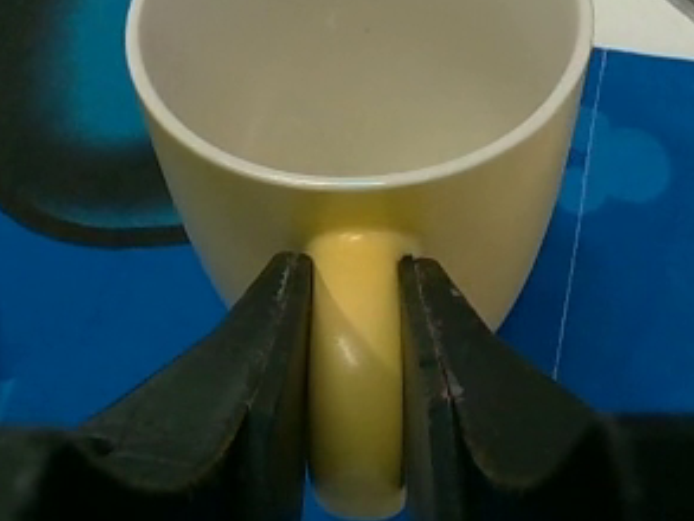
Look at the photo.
| greater camera distance (the spot at column 463, row 249, the spot at column 238, row 467) | spot at column 463, row 249 |
| camera-nearest of the pale yellow cup seen at column 363, row 41 and the spot at column 76, row 420 | pale yellow cup seen at column 363, row 41 |
| less depth (the spot at column 375, row 436 vs the blue placemat seen at column 659, row 242) | spot at column 375, row 436 |
| nearer of the spot at column 219, row 332 and the spot at column 235, row 474 | spot at column 235, row 474 |
| distance from the pale yellow cup seen at column 363, row 41 to the blue placemat seen at column 659, row 242 (inches) | 4 |
